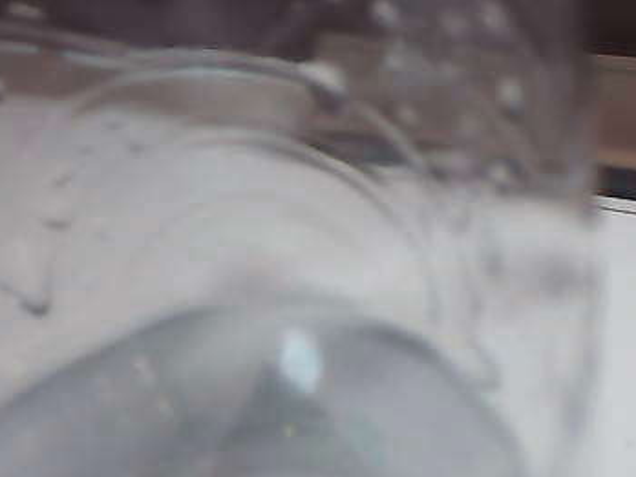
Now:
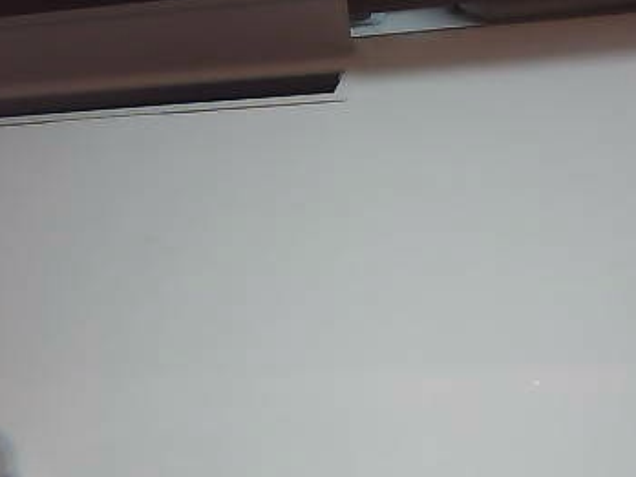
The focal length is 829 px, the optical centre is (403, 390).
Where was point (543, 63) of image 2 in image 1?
out of view
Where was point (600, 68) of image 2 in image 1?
out of view
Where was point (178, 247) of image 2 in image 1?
out of view
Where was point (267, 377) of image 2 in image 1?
out of view
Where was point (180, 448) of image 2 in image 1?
out of view
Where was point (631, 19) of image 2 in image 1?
out of view
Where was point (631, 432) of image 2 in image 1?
out of view
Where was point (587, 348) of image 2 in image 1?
out of view
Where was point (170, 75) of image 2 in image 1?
[602, 153]
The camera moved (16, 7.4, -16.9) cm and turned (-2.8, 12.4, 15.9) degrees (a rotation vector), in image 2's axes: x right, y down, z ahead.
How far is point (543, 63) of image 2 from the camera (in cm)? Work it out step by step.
In image 1: out of view, so can't triangulate
Depth ≈ 62.3 cm
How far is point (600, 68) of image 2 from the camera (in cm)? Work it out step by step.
In image 1: out of view, so can't triangulate
Depth ≈ 59.7 cm
